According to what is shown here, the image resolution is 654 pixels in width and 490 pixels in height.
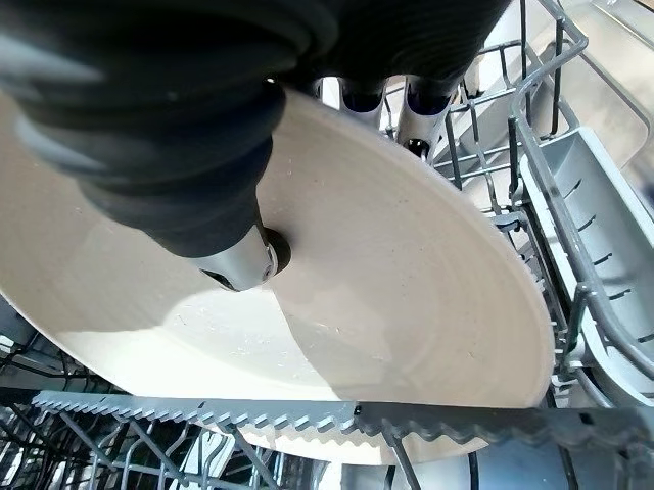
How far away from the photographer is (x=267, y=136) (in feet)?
0.22

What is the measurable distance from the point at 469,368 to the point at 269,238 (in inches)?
4.06

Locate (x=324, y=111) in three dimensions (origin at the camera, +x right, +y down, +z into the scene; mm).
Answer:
(3, -35, 75)

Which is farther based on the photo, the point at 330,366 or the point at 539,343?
the point at 330,366

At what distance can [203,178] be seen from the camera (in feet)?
0.21

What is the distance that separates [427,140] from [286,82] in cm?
7.7

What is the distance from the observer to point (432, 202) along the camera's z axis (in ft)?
0.28

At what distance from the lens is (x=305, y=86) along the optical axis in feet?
0.26

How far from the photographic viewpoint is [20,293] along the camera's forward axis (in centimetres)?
17.0

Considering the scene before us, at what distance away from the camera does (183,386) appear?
21.6 centimetres

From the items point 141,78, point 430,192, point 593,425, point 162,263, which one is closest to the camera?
point 141,78

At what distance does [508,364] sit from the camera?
11.9 centimetres

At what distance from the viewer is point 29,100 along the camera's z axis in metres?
0.05

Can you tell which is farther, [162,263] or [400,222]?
[162,263]

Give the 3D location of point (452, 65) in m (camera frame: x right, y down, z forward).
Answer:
(0.035, -0.048, 0.080)

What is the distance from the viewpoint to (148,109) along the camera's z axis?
1.94 inches

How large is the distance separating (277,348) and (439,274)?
12.1 centimetres

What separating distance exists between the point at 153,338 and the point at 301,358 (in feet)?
0.32

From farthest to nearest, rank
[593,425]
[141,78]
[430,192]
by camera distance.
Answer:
[593,425], [430,192], [141,78]

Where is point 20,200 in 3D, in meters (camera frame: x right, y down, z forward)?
(-0.133, -0.027, 0.147)

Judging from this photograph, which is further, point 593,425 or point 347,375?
point 347,375

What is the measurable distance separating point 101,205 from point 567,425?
15.9cm

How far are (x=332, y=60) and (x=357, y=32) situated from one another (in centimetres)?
1.0
